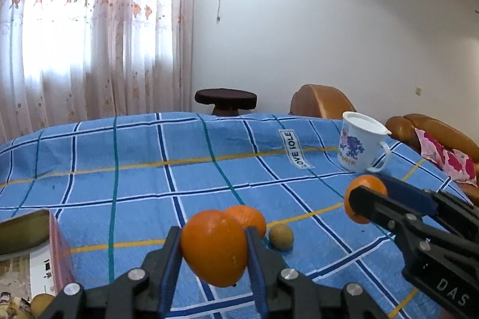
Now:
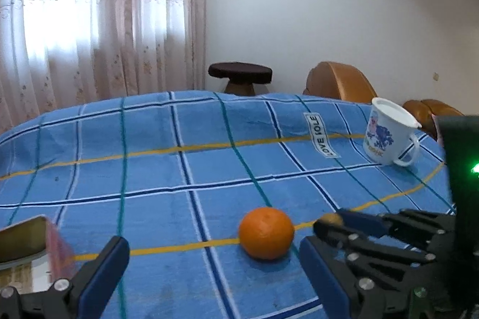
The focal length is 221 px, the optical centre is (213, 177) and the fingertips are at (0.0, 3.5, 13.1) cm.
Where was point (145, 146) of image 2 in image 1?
[134, 160]
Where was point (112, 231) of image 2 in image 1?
[105, 228]
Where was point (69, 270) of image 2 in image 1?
[67, 261]
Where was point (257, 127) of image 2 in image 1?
[235, 143]
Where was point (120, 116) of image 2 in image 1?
[113, 133]
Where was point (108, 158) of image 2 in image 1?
[100, 170]
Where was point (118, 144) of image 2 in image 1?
[110, 158]
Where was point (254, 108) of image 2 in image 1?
[232, 126]
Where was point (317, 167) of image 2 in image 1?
[290, 176]
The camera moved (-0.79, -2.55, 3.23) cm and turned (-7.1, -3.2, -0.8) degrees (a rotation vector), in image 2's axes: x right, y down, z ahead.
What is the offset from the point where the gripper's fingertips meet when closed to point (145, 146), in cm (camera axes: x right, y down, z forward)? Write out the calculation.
Same point in image 1: (134, 160)
Lens distortion: small
Without the rotation = (134, 160) rotated by (7.1, 3.2, 0.8) degrees = (147, 132)
Shift in y = 132 - 146 = -14 px
Pixels from centre = 132 - 177 = -45 px
Depth = (focal length × move down - pixels from centre × move ahead) / shift = (221 × (-2.55) - (-45) × 3.23) / (-14) = (-563.55 - (-145.35)) / (-14) = -418.2 / (-14) = 29.9 cm
Right of the camera ≈ -9.6 cm
Down from the camera ≈ -4.4 cm
From the fingertips = (right, down, depth) - fingertips = (-9.6, -4.4, 29.9) - (0.0, 3.5, 13.1) = (-9.6, -7.9, 16.8) cm
Would the fingertips close on that exact spot? no
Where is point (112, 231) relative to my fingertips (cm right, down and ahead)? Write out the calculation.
Same point in image 1: (105, 228)
Lens distortion: large, but it mostly cancels out here
Without the rotation = (105, 228) rotated by (7.1, 3.2, 0.8) degrees = (121, 198)
Shift in y = 198 - 231 = -33 px
Pixels from centre = 198 - 177 = 21 px
Depth = (focal length × move down - pixels from centre × move ahead) / shift = (221 × (-2.55) - 21 × 3.23) / (-33) = (-563.55 - 67.83) / (-33) = -631.38 / (-33) = 19.1 cm
Right of the camera ≈ -9.6 cm
Down from the camera ≈ 5.2 cm
From the fingertips = (right, down, depth) - fingertips = (-9.6, 5.2, 19.1) - (0.0, 3.5, 13.1) = (-9.6, 1.7, 6.0) cm
Would the fingertips close on that exact spot? no
